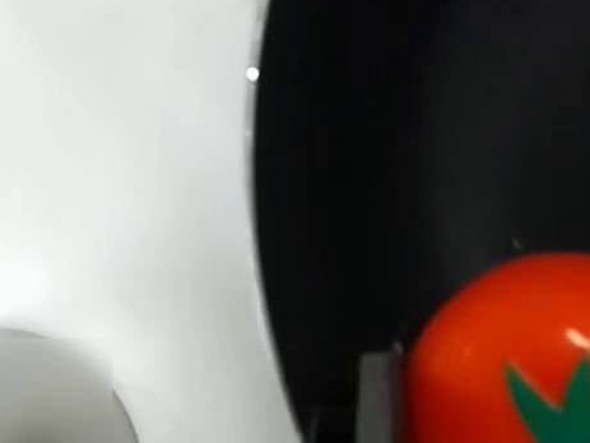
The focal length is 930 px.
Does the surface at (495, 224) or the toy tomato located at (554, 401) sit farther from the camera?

the surface at (495, 224)

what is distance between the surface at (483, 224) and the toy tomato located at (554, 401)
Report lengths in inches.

~4.1 inches

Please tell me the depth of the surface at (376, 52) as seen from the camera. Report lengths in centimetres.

~21.1 centimetres

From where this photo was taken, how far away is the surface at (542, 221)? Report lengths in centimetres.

~24.5 centimetres

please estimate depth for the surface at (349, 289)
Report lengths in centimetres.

~20.2 centimetres

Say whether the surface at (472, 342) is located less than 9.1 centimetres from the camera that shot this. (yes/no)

no

